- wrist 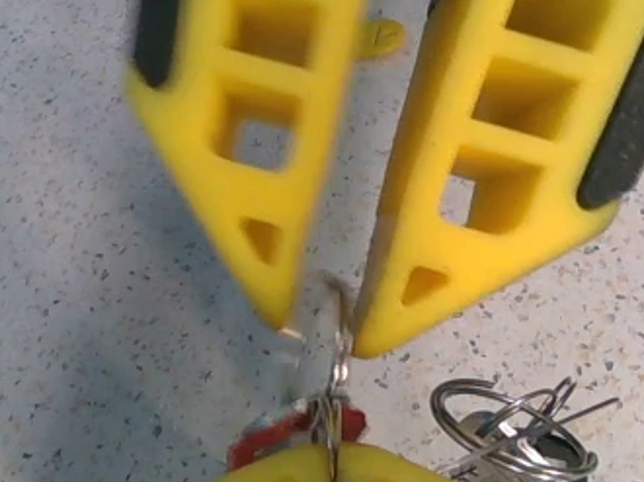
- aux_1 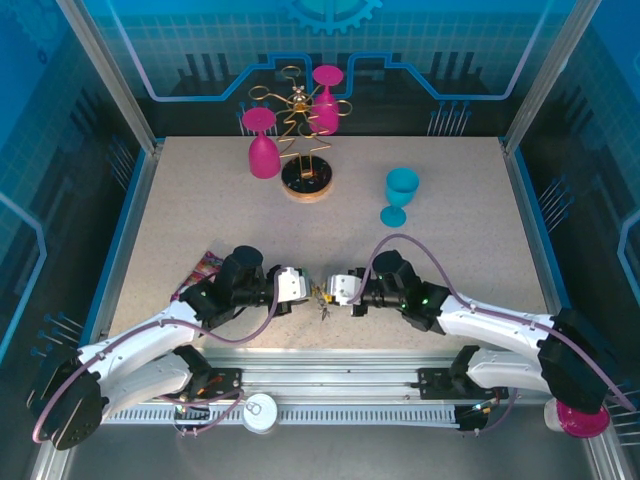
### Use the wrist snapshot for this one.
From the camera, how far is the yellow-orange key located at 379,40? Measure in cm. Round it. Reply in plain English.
From the lens, the yellow-orange key located at 379,40 is about 32 cm away.

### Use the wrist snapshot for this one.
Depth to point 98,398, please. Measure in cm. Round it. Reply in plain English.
Point 98,398 sits 27 cm from the camera.

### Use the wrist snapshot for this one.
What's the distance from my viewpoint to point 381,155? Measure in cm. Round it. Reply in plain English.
Along the camera's viewing axis, point 381,155 is 30 cm out.

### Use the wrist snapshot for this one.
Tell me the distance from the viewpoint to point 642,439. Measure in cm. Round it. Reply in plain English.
In camera coordinates, point 642,439 has a depth of 22 cm.

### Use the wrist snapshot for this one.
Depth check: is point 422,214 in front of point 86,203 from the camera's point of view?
yes

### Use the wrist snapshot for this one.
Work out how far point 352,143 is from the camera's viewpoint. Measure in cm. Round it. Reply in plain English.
The distance from the camera to point 352,143 is 30 cm.

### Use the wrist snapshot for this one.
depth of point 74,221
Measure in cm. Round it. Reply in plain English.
The z-distance from the camera to point 74,221 is 32 cm.

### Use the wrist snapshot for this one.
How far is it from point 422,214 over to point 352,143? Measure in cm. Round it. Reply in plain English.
Measured in 3D, the distance from point 422,214 to point 352,143 is 22 cm.

